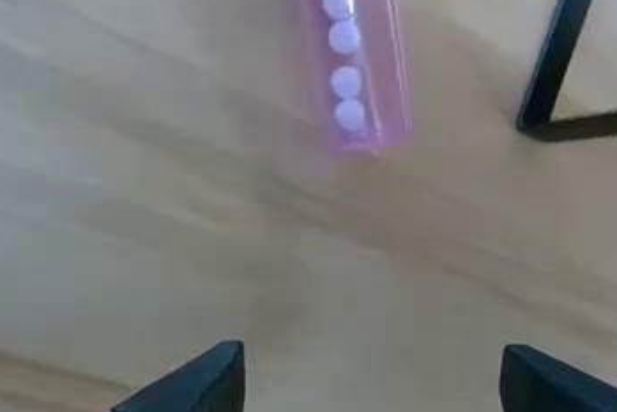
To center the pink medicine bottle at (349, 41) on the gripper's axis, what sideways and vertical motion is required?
left 0.6 cm / up 6.1 cm
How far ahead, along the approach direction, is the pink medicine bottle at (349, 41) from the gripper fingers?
6.7 cm
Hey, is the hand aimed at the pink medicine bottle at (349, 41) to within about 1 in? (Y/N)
N
